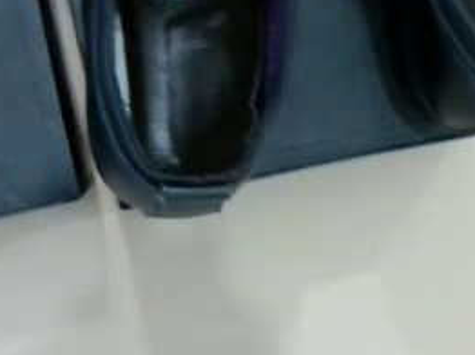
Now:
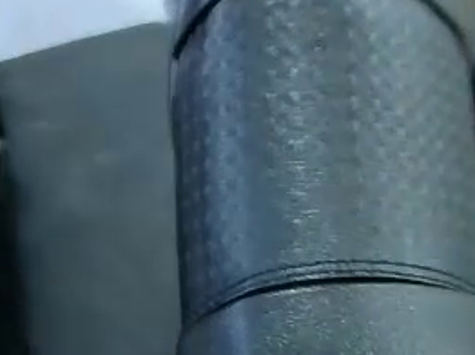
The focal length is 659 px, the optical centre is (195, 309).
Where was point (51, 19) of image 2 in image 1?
out of view
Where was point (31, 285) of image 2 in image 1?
out of view
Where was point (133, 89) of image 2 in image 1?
out of view
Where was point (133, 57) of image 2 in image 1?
out of view
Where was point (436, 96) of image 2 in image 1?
out of view
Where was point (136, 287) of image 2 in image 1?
out of view
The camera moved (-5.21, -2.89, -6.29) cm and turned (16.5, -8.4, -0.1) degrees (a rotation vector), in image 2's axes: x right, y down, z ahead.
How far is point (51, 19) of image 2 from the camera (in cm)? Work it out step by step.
In image 1: out of view, so can't triangulate
Estimated depth ≈ 157.7 cm
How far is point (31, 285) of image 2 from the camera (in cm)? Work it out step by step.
In image 1: out of view, so can't triangulate
Estimated depth ≈ 39.1 cm
